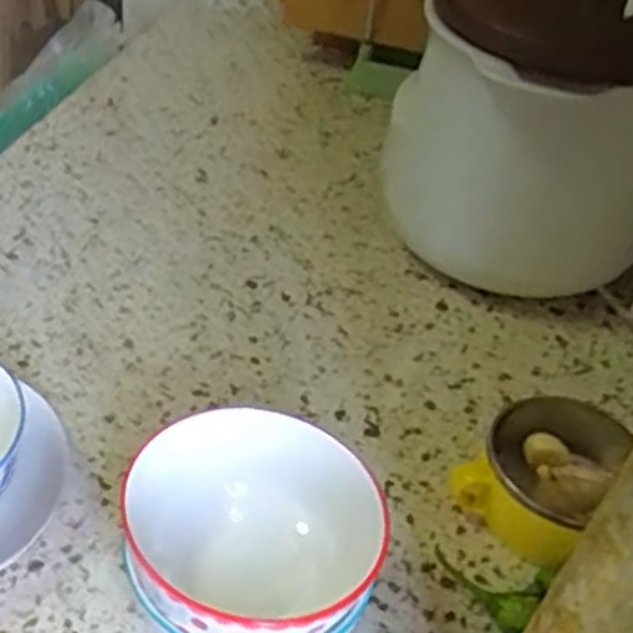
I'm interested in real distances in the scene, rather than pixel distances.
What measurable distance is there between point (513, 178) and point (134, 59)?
0.453 metres

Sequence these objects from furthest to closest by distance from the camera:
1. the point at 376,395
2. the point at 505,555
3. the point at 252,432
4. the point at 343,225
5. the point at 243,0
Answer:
the point at 243,0 → the point at 343,225 → the point at 376,395 → the point at 505,555 → the point at 252,432

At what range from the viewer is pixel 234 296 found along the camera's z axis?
66.5 centimetres

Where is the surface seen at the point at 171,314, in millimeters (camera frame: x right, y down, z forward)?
(-108, -2, 638)

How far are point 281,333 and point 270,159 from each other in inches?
9.30

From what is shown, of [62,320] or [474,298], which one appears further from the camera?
[474,298]

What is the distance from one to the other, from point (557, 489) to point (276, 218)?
338 millimetres

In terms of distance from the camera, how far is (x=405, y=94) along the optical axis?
2.340ft

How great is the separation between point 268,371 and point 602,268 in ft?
0.973

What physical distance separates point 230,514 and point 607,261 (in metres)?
0.403

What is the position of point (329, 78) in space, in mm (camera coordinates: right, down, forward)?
(12, -254, 944)

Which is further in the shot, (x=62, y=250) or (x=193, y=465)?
(x=62, y=250)

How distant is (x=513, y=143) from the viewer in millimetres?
630

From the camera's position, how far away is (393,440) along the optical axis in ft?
1.889

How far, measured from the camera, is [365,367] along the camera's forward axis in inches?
24.60

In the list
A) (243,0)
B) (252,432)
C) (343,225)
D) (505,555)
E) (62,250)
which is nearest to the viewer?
(252,432)

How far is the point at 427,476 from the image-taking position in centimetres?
55.5

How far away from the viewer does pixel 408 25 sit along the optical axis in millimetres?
865

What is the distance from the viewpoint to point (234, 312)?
65.0 centimetres

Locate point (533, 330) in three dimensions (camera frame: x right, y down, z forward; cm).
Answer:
(16.1, 1.1, 67.5)

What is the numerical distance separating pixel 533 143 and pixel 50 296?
14.21 inches

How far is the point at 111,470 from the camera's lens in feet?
1.720

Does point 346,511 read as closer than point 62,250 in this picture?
Yes
